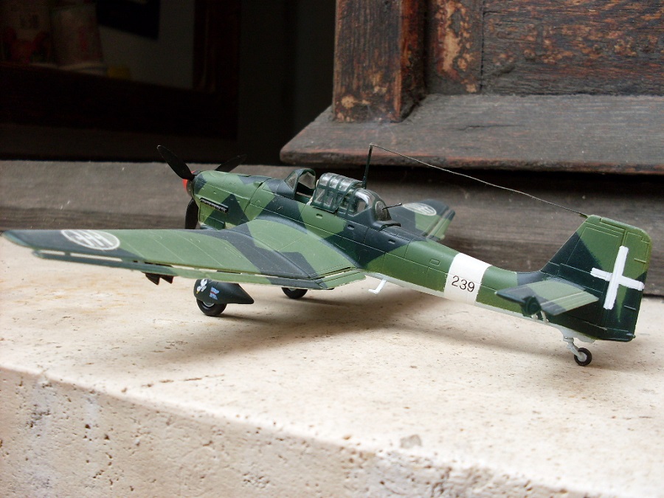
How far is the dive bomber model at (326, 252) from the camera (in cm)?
20.8
